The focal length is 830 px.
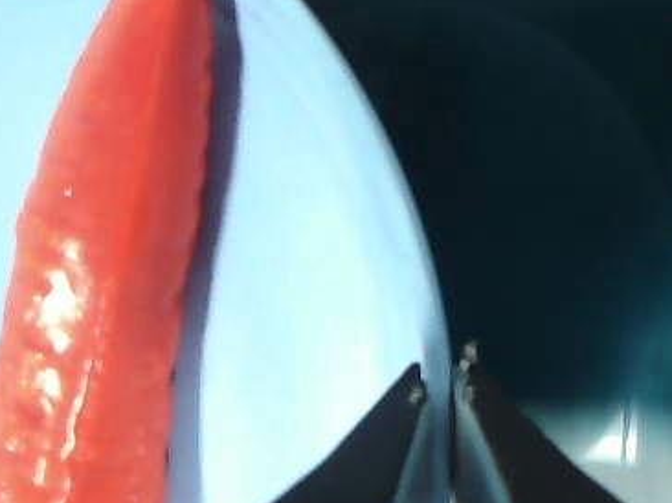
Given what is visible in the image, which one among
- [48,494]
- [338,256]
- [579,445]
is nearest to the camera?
[338,256]

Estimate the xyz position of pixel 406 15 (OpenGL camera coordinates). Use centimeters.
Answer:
(1.8, 6.1, -21.1)

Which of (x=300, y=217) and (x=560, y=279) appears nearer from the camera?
(x=300, y=217)

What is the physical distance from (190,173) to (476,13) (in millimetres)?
84

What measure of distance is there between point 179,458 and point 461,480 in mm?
95

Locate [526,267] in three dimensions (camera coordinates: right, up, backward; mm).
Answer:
(47, -4, -204)

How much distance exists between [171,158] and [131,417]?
0.06 m

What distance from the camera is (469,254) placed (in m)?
0.21

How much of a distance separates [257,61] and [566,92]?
0.08 m

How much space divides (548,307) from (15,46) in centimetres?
13.7

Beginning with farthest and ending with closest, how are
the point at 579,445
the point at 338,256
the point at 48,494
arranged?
the point at 579,445 > the point at 48,494 > the point at 338,256

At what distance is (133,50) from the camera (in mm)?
162

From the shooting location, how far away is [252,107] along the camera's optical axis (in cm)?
16.4

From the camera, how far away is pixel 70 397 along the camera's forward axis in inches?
7.02

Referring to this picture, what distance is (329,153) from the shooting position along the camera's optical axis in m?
0.15

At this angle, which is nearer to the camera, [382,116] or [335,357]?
[335,357]

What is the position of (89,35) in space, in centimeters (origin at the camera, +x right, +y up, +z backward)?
(-5.1, 4.5, -18.1)

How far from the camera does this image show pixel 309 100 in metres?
0.15

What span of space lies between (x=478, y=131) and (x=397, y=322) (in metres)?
0.07

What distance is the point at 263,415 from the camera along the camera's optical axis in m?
0.18

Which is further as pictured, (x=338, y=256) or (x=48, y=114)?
(x=48, y=114)

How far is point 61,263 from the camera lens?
17.5 cm

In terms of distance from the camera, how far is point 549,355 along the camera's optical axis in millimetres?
204
